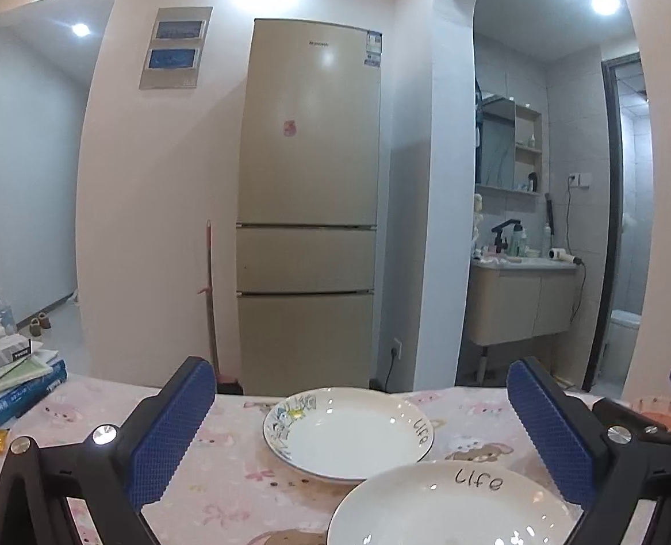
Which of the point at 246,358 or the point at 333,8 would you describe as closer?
the point at 246,358

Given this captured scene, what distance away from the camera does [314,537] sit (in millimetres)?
248

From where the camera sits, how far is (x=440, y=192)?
1439mm

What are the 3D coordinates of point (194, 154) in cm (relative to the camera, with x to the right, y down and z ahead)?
(-69.6, -56.2, 156.3)

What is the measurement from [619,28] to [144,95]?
2.786 metres

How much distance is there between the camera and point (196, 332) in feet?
5.534

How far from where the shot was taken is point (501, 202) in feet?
6.578

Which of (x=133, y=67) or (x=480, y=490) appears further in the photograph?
(x=133, y=67)

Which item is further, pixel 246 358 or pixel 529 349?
pixel 529 349

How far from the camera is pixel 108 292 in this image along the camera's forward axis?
61.35 inches

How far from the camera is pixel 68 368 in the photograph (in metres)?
1.767

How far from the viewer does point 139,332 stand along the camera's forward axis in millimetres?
1623

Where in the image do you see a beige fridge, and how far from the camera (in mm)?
(311, 213), 1254 mm

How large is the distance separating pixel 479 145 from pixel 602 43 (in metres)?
1.197

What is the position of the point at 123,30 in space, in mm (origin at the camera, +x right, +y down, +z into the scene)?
(-1203, -1293, 1332)

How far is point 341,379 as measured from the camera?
1386 mm

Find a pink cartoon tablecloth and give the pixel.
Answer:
[225,501]

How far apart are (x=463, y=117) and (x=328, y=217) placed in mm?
787

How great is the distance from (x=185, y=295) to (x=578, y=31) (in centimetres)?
280.8
